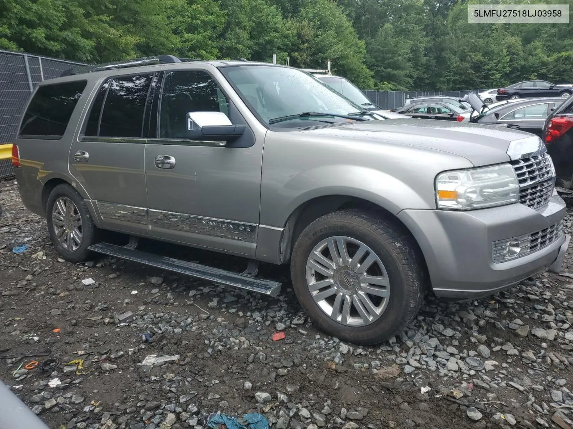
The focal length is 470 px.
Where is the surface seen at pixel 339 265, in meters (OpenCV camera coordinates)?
(0.34, 0.33, 3.07)

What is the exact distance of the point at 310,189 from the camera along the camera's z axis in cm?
311

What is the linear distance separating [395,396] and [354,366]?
358 millimetres

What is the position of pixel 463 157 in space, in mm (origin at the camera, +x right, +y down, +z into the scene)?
(1022, -328, 2730)

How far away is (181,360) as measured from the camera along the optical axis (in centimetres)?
306

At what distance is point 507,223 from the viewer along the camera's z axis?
2705 millimetres

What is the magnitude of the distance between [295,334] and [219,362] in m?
0.59

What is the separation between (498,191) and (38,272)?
429 cm

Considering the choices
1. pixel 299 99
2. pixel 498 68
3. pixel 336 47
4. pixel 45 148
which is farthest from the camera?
pixel 498 68

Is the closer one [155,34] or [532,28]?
[155,34]

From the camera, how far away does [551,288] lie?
390 cm

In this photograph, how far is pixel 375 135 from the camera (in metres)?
3.12

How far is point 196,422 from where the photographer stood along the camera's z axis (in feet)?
8.12

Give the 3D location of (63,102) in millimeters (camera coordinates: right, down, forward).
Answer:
(-2266, -1143, 4816)

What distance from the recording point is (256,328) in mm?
3443

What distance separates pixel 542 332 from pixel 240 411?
6.88ft

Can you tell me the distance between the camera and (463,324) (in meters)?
3.35

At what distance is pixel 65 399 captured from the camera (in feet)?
8.87

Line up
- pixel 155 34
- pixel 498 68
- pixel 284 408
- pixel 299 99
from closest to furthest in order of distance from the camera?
pixel 284 408 < pixel 299 99 < pixel 155 34 < pixel 498 68

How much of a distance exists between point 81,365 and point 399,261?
212cm

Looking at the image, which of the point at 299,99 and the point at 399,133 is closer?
the point at 399,133

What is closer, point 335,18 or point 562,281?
point 562,281

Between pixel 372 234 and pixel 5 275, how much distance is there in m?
3.84
